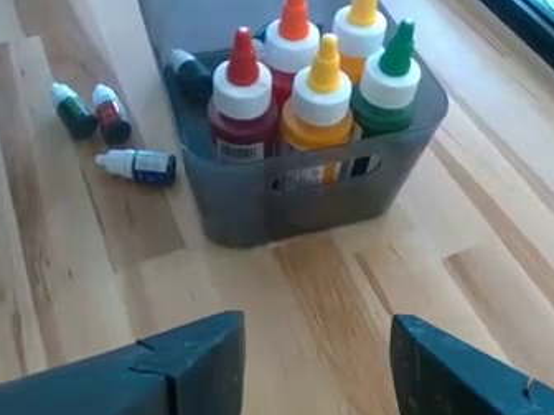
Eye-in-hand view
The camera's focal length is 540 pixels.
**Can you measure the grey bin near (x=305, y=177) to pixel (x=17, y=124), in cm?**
roughly 21.9 centimetres

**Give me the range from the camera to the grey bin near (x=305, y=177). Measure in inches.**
roughly 10.2 inches

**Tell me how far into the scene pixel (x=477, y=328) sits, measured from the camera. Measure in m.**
roughly 0.288 metres

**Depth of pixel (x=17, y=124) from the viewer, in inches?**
roughly 14.2 inches

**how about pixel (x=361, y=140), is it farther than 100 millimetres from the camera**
yes

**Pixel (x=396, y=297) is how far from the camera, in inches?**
roughly 11.7 inches

